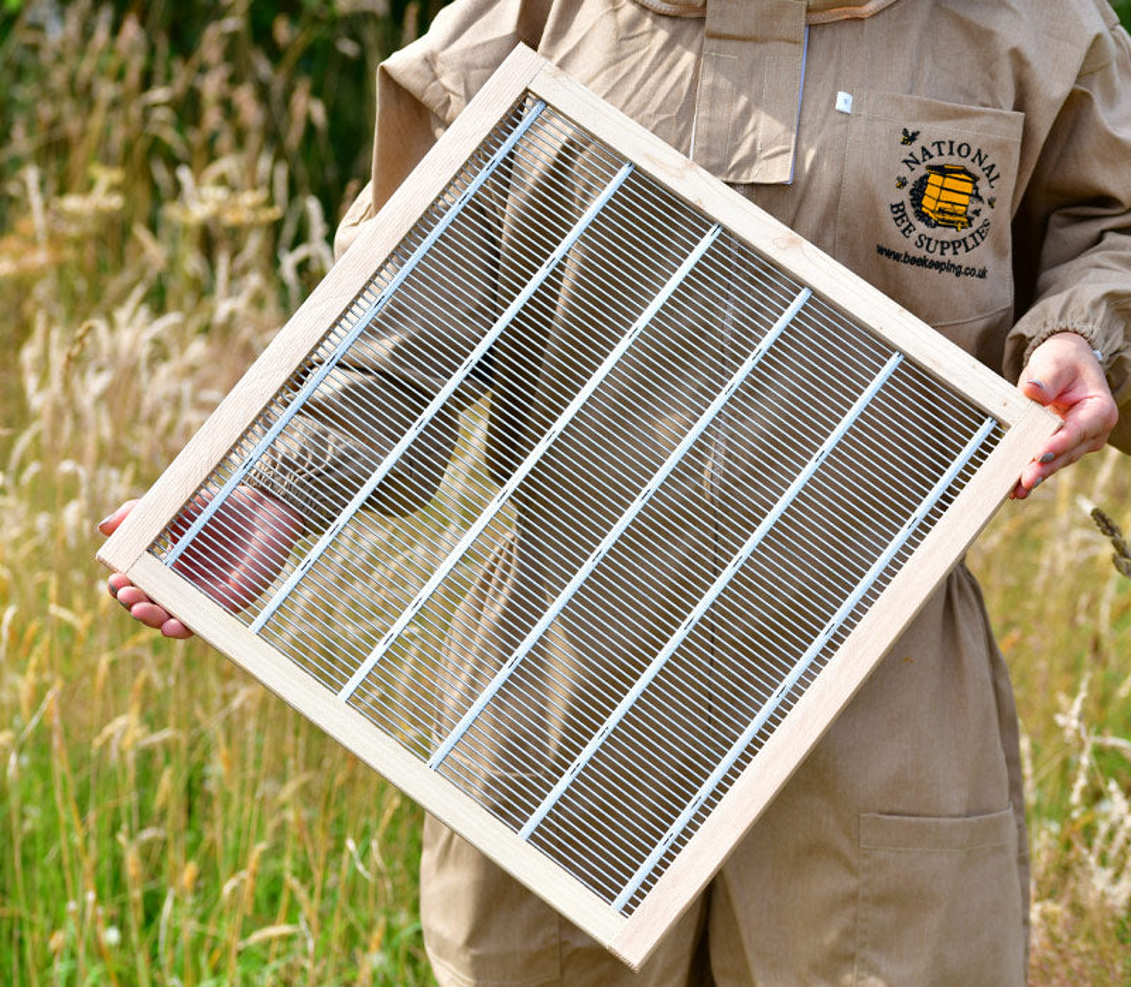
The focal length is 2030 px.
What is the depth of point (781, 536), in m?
1.431
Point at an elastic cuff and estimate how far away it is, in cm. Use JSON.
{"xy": [1075, 328], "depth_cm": 146.7}
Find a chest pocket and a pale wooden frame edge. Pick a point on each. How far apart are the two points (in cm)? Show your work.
Chest pocket: pixel (932, 202), depth: about 150.6 cm
Pale wooden frame edge: pixel (325, 316), depth: about 142.7 cm
Difference in the image plane: about 45.0 cm
Depth difference = 150.6 - 142.7 = 7.9 cm
Distance = sqrt(difference in the image plane^2 + depth difference^2) = sqrt(45.0^2 + 7.9^2) = 45.7 cm
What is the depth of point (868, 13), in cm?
148.9
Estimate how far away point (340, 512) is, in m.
1.440
